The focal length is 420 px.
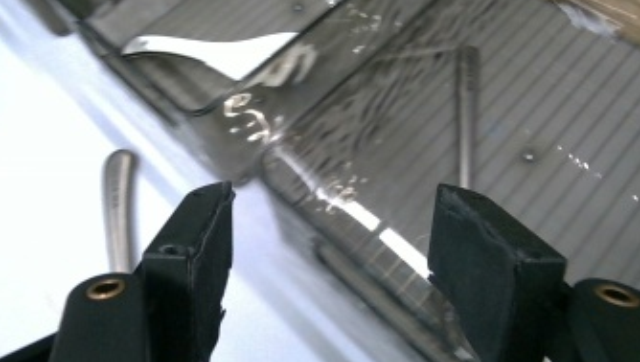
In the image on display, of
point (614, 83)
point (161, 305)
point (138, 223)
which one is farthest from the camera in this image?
point (614, 83)

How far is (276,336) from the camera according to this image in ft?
0.663

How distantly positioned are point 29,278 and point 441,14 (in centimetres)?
29.5

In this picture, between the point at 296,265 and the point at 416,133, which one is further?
the point at 416,133

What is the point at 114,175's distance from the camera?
24.0cm

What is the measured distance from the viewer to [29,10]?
31.1 cm

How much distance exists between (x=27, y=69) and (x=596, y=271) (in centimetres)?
37.5

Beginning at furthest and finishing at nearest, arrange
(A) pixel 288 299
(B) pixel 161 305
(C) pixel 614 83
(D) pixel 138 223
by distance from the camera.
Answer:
(C) pixel 614 83, (D) pixel 138 223, (A) pixel 288 299, (B) pixel 161 305

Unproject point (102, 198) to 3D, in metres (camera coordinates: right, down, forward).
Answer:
(-0.129, 0.010, 0.238)

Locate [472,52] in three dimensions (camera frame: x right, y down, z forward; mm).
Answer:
(95, -81, 270)

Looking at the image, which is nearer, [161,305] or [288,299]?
[161,305]

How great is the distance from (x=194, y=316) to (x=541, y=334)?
0.196 ft

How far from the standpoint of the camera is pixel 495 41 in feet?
0.901

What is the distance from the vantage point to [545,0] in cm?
29.1

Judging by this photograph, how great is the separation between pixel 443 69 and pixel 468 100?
0.027 metres

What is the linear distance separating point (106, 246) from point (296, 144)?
12.1 centimetres

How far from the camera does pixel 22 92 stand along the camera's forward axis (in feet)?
0.905

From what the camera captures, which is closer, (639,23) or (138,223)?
(138,223)

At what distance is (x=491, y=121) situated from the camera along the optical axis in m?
0.250

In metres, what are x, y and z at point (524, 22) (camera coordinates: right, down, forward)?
(0.133, -0.105, 0.282)

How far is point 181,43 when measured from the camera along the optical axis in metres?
0.268

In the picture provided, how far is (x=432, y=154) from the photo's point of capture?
0.241 metres
